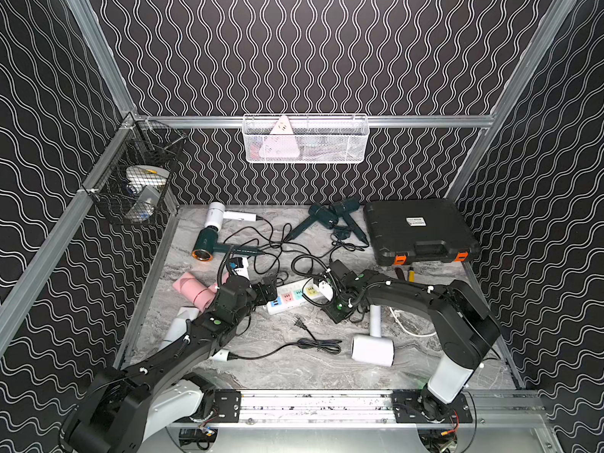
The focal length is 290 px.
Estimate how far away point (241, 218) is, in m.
1.164
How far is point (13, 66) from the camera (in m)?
0.543
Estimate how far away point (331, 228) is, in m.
1.132
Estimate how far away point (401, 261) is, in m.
1.010
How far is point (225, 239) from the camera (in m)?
1.122
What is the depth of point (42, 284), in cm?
57.7
